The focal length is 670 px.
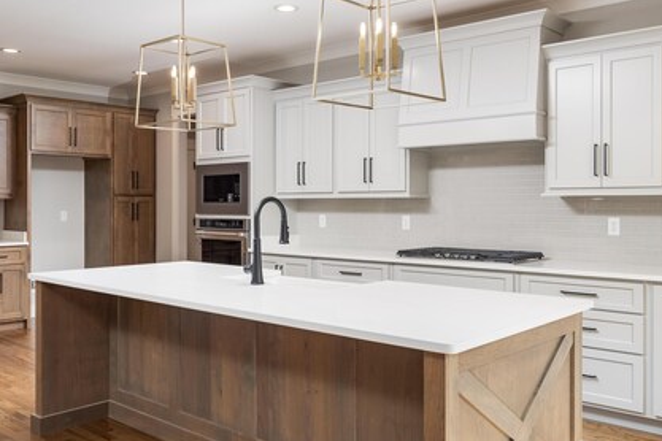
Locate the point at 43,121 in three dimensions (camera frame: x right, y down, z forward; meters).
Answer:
(-2.87, -0.99, 6.52)

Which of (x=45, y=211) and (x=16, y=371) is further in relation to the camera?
(x=45, y=211)

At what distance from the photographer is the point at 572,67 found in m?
4.15

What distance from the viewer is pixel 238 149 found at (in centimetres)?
592

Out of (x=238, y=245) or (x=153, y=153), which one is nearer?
(x=238, y=245)

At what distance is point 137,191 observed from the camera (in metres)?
7.27

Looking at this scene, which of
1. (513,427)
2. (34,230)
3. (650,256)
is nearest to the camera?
(513,427)

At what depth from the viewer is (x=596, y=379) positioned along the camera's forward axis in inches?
154

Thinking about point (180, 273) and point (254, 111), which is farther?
point (254, 111)

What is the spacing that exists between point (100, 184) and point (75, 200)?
0.39m

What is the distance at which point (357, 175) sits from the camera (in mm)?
5348

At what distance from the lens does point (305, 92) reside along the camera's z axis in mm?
5705

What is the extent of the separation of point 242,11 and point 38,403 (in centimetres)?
289

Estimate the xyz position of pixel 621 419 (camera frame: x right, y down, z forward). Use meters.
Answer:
(1.63, 1.12, 3.90)

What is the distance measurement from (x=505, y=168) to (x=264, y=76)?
2644 millimetres

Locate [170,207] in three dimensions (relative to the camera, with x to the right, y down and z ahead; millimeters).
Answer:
(-1776, -151, 7321)

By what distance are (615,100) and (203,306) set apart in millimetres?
2791

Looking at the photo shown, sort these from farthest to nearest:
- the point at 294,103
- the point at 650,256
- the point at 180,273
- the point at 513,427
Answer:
the point at 294,103 → the point at 650,256 → the point at 180,273 → the point at 513,427

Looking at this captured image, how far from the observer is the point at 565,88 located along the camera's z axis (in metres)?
4.19

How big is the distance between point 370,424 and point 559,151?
2.40m

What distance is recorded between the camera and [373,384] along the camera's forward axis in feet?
8.39

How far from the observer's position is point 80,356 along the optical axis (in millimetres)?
3686

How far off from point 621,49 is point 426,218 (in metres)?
1.87
